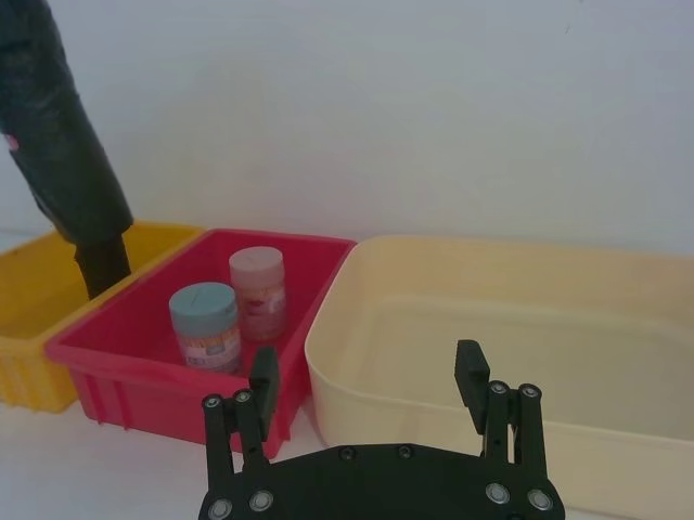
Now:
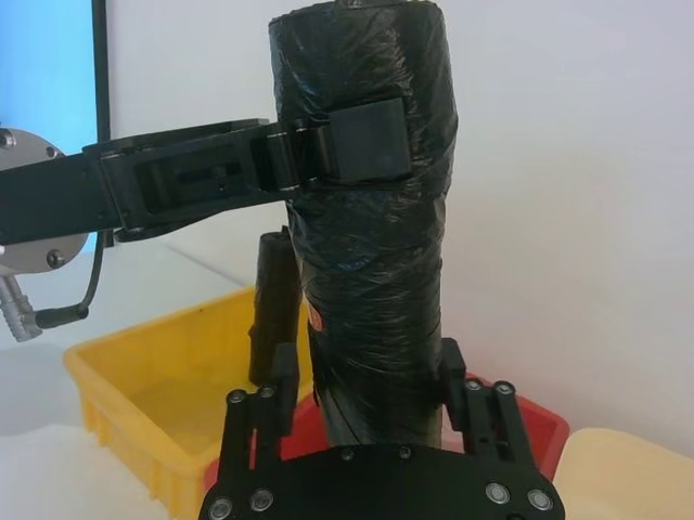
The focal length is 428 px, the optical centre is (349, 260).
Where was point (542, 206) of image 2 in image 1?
[302, 79]
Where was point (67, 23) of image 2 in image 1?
out of view
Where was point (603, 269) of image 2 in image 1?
[360, 119]
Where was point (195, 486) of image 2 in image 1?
[43, 362]
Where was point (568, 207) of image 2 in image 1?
[321, 74]
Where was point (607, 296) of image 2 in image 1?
[369, 141]
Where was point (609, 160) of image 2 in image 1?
[338, 27]
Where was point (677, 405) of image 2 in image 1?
[435, 210]
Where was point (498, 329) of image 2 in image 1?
[303, 196]
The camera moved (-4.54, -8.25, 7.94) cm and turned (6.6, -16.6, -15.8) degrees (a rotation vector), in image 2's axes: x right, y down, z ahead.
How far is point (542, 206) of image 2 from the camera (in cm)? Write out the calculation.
Same point in image 1: (302, 79)
Lens distortion: small
Corrected for the turn = (302, 79) rotated by (-6.6, 16.6, 15.8) degrees = (469, 142)
Disparity in x = 469 - 542 = -73 px
Pixels from centre = 469 - 349 = 120 px
Depth = (focal length * move right - pixels from centre * move ahead) / disparity = (428 * (-4.54) - 120 * 7.94) / (-73) = (-1943.12 - 952.8) / (-73) = -2895.92 / (-73) = 39.7 cm
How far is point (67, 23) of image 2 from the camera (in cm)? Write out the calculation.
Same point in image 1: out of view, so can't triangulate
Depth: about 69.0 cm
